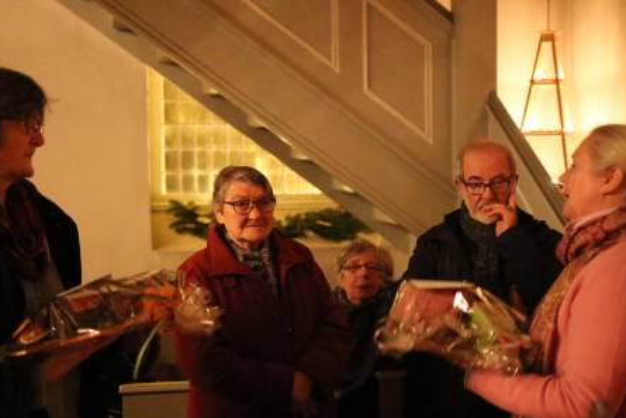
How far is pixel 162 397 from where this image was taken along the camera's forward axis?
308 centimetres

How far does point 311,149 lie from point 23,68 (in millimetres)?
3643

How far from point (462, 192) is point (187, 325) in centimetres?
115

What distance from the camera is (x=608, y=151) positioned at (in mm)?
1785

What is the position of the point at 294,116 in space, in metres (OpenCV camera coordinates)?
(-0.10, -0.53, 4.31)

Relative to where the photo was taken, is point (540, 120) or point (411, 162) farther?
point (540, 120)

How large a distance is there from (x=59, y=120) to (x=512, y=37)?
4071mm

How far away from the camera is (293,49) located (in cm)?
431

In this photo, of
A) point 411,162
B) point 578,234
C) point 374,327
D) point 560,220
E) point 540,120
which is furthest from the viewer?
point 540,120

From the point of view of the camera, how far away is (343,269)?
11.6 ft

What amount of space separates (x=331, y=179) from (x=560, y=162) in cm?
238

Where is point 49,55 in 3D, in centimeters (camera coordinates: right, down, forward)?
(-237, -138, 673)

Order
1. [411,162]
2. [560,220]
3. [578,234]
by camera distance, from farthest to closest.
1. [411,162]
2. [560,220]
3. [578,234]

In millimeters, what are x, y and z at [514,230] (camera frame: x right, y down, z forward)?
(667, 70, 2564)

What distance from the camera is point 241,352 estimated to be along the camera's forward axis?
2.45 m

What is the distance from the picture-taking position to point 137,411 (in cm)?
306

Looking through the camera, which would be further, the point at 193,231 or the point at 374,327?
the point at 193,231

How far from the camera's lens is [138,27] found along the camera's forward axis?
13.5 feet

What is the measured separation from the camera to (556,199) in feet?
12.7

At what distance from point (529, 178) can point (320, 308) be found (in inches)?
77.2

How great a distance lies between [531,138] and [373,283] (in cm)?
346

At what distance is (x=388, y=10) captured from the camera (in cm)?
449

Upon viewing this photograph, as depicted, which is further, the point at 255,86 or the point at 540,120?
the point at 540,120
